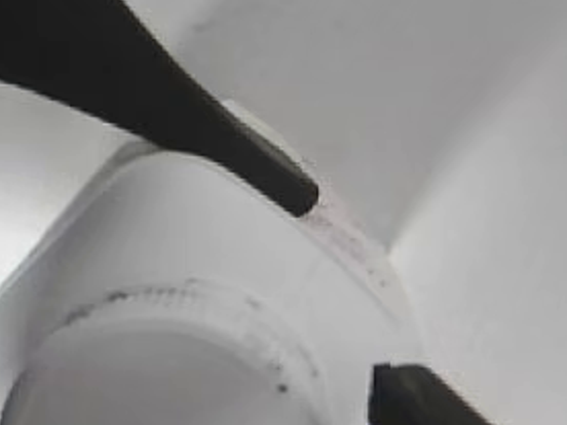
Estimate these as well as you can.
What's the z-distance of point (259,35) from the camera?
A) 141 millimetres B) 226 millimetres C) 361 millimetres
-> B
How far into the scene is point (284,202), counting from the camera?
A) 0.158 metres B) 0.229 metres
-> A
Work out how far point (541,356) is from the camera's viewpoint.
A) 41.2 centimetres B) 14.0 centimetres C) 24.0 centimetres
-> C
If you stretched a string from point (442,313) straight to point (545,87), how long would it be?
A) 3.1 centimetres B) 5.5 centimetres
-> B
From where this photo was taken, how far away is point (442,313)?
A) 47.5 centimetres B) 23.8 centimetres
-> B
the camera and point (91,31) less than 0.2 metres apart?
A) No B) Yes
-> B
